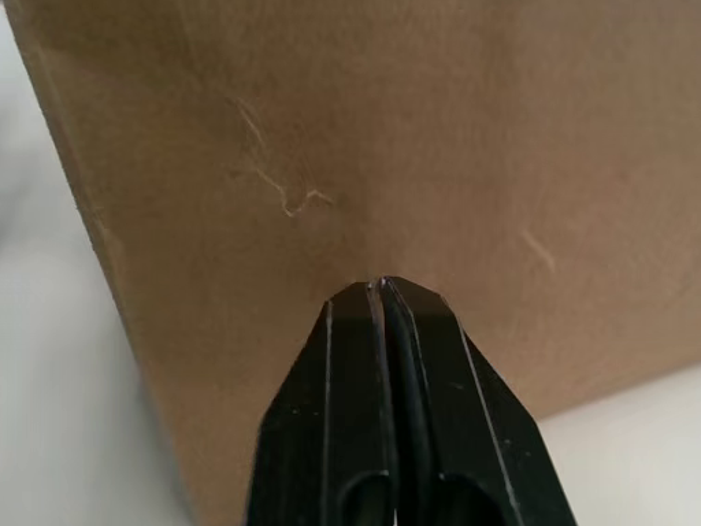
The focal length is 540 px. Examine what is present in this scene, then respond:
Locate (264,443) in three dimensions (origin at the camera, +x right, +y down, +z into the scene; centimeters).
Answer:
(-1.0, 2.0, 6.1)

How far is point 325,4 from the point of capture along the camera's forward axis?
6.9 cm

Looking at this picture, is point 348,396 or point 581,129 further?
point 581,129

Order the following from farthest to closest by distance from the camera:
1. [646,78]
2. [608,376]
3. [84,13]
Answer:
1. [608,376]
2. [646,78]
3. [84,13]

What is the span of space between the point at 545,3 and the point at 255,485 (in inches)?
2.93

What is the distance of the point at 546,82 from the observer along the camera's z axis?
0.084m

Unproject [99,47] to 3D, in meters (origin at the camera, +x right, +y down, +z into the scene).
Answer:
(-0.032, -0.027, 0.066)

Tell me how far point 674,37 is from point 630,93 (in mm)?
10

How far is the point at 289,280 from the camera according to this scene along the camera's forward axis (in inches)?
3.70

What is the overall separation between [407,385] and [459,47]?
4.8 centimetres

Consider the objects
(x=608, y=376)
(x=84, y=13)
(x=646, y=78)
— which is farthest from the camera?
(x=608, y=376)

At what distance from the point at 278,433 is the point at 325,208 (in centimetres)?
3.9

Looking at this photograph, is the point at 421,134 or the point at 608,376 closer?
the point at 421,134

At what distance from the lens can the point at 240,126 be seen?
75 mm

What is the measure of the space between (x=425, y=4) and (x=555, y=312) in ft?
0.236

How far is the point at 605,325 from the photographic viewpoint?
0.414ft

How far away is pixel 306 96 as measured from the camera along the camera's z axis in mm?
76

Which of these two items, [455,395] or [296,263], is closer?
[455,395]

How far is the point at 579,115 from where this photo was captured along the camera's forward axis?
0.089 m

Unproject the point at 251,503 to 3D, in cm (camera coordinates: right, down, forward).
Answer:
(-1.0, 2.5, 5.7)

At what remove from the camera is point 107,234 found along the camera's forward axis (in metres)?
0.078

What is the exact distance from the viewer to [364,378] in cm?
6.7
